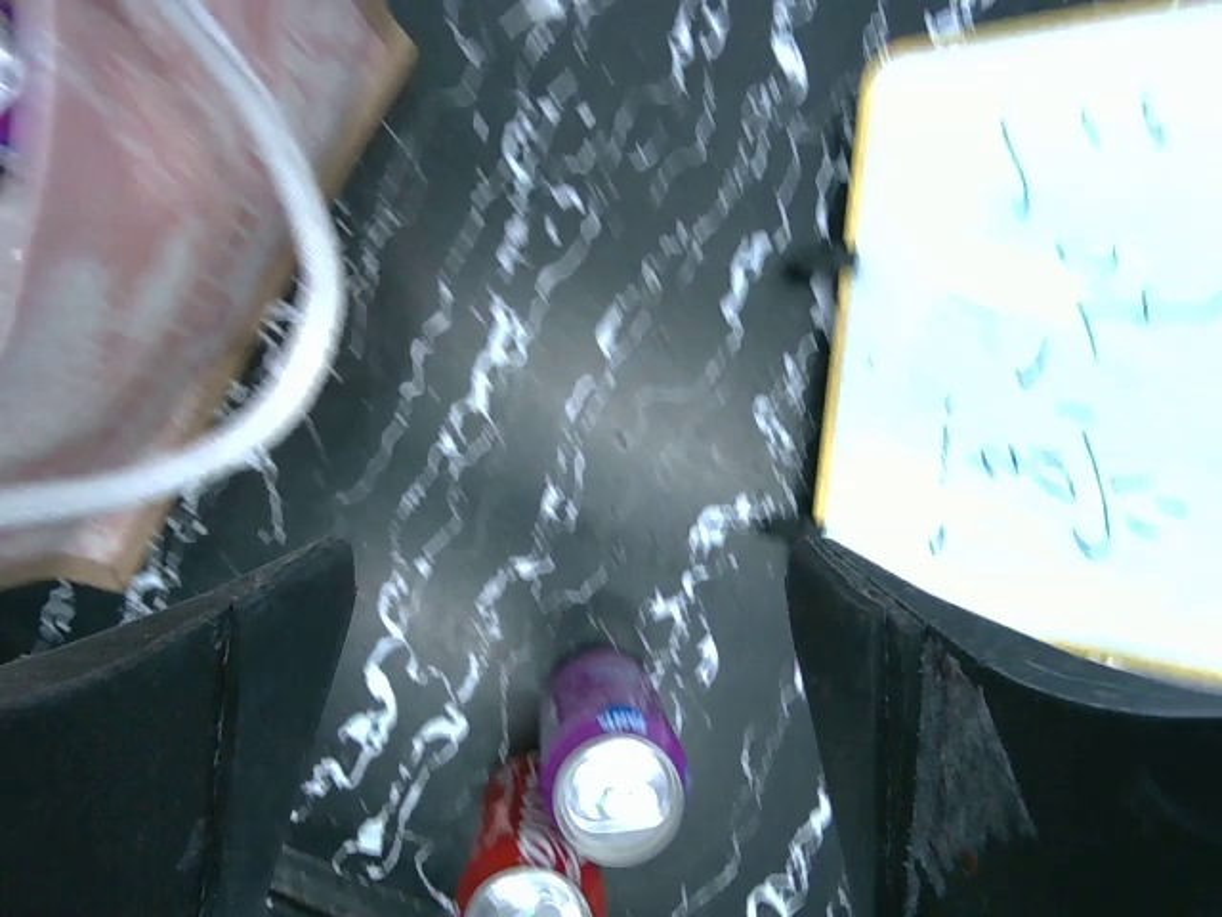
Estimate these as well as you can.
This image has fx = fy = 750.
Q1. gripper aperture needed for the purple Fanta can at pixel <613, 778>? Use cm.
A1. 6.1 cm

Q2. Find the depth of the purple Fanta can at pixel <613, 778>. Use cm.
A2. 31.2 cm

